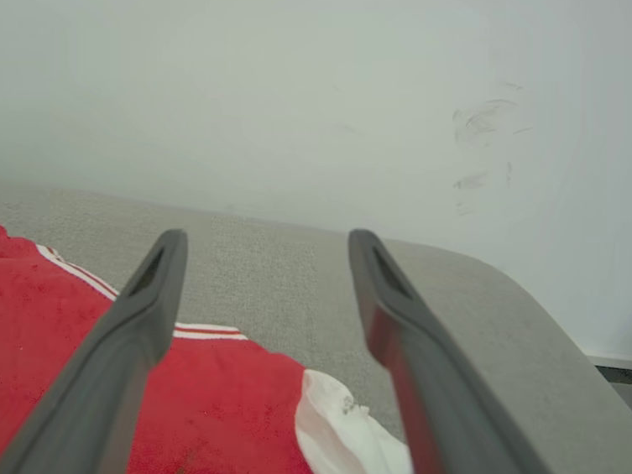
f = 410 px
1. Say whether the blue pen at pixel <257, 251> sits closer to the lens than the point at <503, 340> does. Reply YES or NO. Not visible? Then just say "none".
none
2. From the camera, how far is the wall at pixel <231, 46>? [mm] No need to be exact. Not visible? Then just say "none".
513
